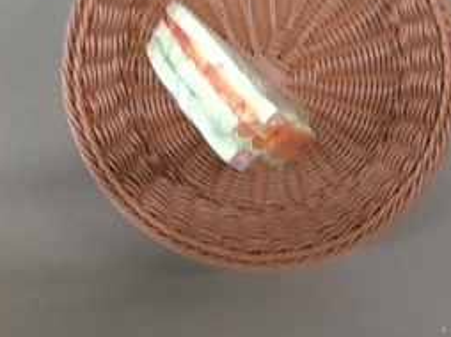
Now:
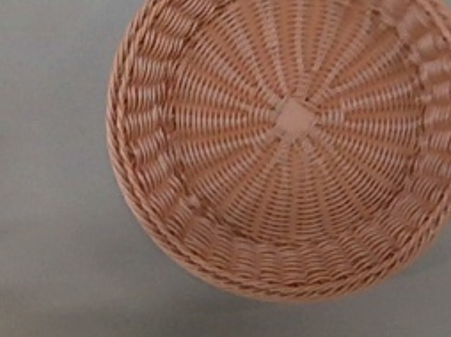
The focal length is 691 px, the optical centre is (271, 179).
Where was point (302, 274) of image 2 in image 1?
[265, 241]
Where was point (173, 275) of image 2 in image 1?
[131, 236]
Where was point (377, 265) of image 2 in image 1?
[343, 235]
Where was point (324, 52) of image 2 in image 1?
[299, 7]
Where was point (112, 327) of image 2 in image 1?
[66, 286]
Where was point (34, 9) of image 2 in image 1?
out of view
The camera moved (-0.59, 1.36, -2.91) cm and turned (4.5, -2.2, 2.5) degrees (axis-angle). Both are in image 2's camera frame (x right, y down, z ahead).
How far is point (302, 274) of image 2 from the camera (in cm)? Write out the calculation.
In image 1: (265, 241)
Lens distortion: small
With the camera's turn undone = (265, 241) rotated by (-4.5, 2.2, -2.5) degrees = (296, 296)
Parallax in y = 296 - 274 = 22 px
Pixels from centre = 296 - 179 = 117 px
Depth = (focal length × move down - pixels from centre × move ahead) / parallax = (691 × 1.36 - 117 × (-2.91)) / 22 = (939.76 - (-340.47)) / 22 = 1280.23 / 22 = 58.2 cm
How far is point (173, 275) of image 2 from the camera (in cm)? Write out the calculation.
In image 1: (131, 236)
Lens distortion: small
With the camera's turn undone = (131, 236) rotated by (-4.5, 2.2, -2.5) degrees = (161, 296)
Parallax in y = 296 - 275 = 21 px
Pixels from centre = 296 - 179 = 117 px
Depth = (focal length × move down - pixels from centre × move ahead) / parallax = (691 × 1.36 - 117 × (-2.91)) / 21 = (939.76 - (-340.47)) / 21 = 1280.23 / 21 = 61.0 cm
